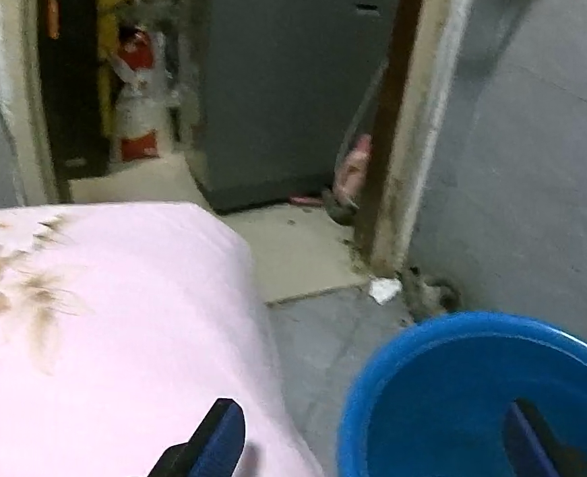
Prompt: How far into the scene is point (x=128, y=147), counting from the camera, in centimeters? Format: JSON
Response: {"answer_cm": 143.8}

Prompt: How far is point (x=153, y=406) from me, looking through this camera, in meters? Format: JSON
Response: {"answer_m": 0.147}

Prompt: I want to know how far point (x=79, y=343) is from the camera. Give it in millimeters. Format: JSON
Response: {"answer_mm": 165}

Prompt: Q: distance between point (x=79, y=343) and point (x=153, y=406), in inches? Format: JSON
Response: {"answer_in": 2.0}

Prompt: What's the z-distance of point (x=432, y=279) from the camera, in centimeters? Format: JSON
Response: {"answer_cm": 92.6}

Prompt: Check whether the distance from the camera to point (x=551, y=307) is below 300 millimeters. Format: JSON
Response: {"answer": false}

